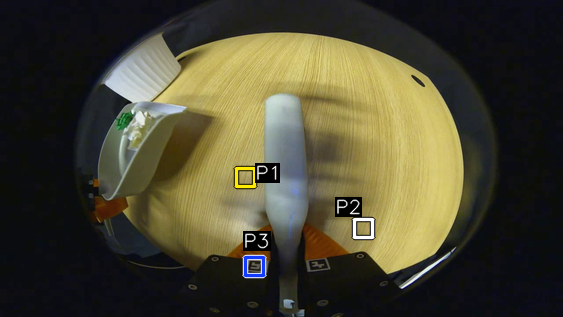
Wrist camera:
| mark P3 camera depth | 0.063 metres |
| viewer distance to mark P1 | 0.153 metres |
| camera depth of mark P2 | 0.138 metres |
